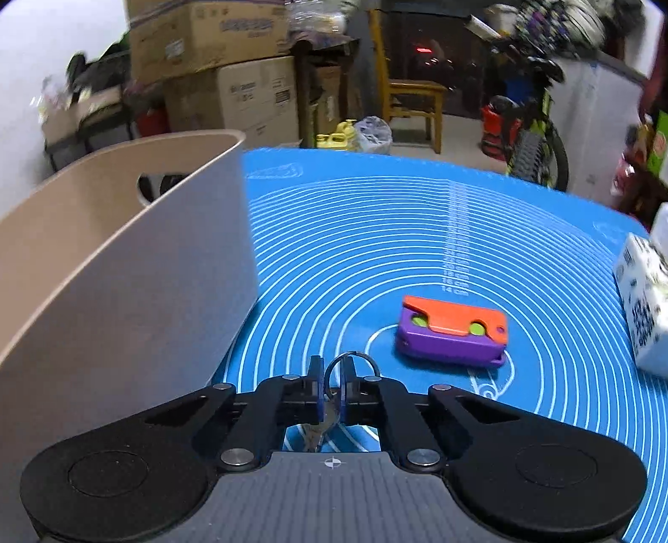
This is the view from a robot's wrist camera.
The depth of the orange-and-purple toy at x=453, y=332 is 17 cm.
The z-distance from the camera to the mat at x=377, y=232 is 29 cm.
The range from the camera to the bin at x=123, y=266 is 9 cm.
